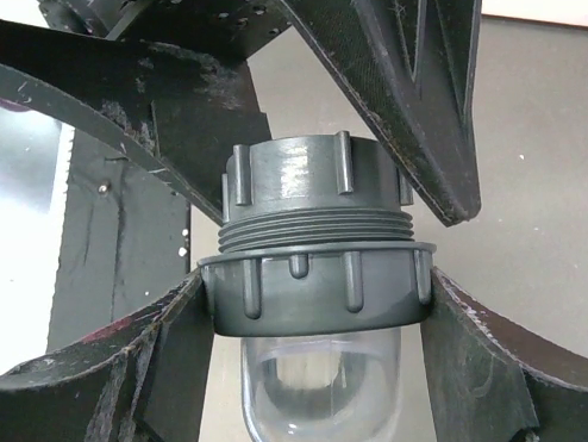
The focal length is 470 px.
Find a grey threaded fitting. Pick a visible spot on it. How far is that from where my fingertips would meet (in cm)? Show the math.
Where the fingertips would meet: pixel (321, 278), depth: about 14.9 cm
Grey threaded fitting: pixel (321, 257), depth: about 10.8 cm
Forward = object depth - fingertip depth = 10.8 - 14.9 = -4.1 cm
Right of the fingertips: about 0.1 cm
Down from the fingertips: about -1.0 cm
Distance = sqrt(forward^2 + right^2 + down^2) = sqrt((-4.1)^2 + 0.1^2 + (-1.0)^2) = 4.2 cm
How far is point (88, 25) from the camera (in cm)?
33.8
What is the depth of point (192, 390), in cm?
11.3
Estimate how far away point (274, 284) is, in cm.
11.0
